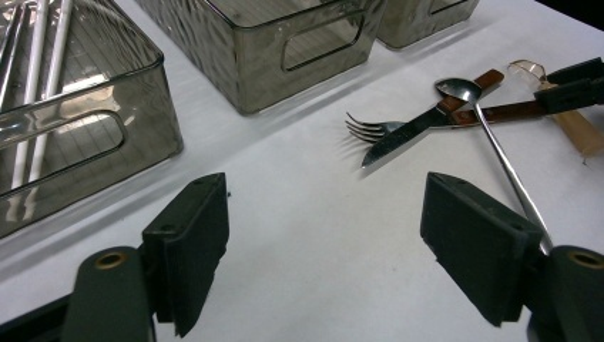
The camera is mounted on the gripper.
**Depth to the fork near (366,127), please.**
approx. 26 cm

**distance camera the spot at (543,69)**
approx. 34 cm

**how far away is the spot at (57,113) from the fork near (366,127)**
approx. 20 cm

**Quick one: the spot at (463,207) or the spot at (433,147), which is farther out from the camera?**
the spot at (433,147)

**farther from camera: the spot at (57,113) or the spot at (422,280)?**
the spot at (422,280)

